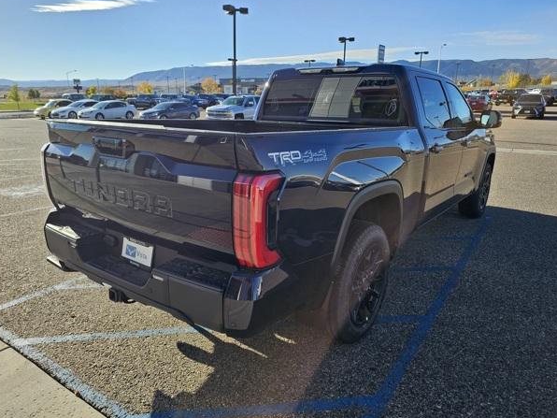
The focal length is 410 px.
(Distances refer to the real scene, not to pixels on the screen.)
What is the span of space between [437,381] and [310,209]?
4.56ft

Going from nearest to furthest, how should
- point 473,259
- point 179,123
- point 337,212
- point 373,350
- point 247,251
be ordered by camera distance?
1. point 247,251
2. point 337,212
3. point 373,350
4. point 179,123
5. point 473,259

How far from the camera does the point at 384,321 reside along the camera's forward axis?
3.26m

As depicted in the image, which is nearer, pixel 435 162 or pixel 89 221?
pixel 89 221

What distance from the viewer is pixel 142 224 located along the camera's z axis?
2340mm

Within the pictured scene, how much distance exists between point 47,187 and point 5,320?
1.14 metres

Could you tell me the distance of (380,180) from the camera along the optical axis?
110 inches

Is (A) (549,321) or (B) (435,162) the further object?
(B) (435,162)

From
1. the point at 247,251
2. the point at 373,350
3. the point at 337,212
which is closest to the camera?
the point at 247,251

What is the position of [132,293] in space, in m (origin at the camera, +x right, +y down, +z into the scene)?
(-0.83, 0.48, 2.34)

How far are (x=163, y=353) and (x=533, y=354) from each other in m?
2.52

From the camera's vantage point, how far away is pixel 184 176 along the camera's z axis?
2.03 m

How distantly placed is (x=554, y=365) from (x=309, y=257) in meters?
1.88

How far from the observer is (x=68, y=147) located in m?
2.74

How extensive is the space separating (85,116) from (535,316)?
31.0m

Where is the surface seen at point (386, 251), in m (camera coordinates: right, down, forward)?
(0.79, 0.31, 3.03)

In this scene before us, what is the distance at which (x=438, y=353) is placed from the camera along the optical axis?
9.27 ft

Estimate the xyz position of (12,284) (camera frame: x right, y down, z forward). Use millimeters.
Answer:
(-2454, 699, 3811)

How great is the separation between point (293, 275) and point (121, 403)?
50.4 inches

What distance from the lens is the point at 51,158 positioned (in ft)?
9.47

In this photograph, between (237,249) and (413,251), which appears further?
(413,251)

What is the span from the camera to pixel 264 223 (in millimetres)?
1888

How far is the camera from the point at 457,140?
14.5 feet
